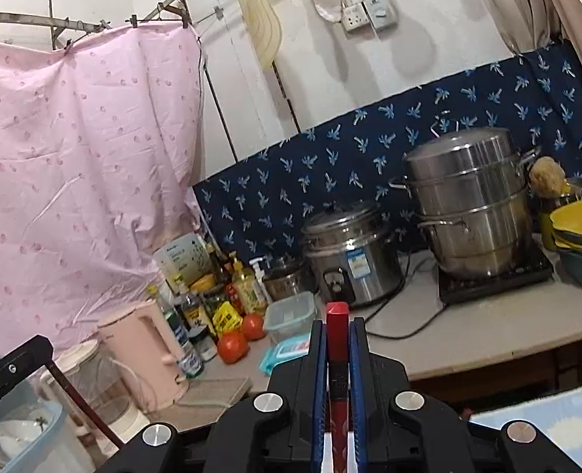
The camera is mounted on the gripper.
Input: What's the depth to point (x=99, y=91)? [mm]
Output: 1016 mm.
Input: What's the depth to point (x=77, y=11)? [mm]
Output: 1048 mm.
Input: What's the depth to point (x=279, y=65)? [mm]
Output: 1226 mm.
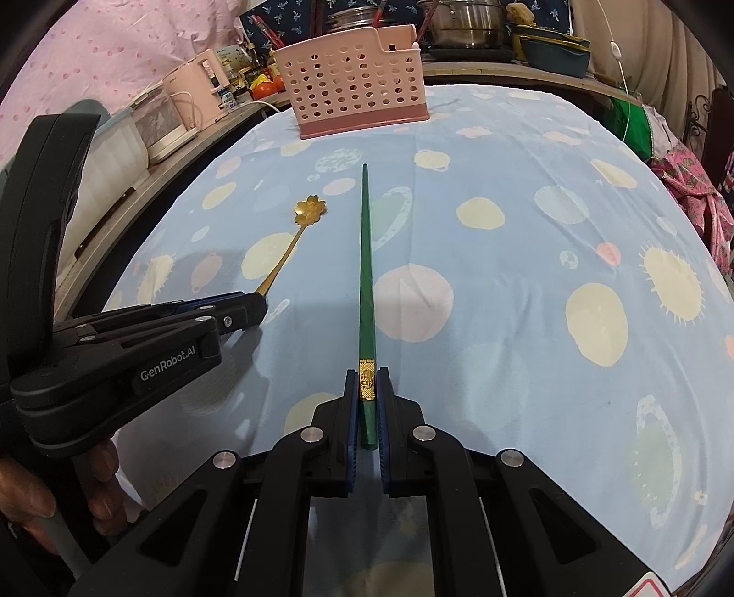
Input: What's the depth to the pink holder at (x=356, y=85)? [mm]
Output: 278 mm.
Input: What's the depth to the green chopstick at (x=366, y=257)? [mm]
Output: 168 mm.
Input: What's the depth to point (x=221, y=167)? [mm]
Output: 363 mm.
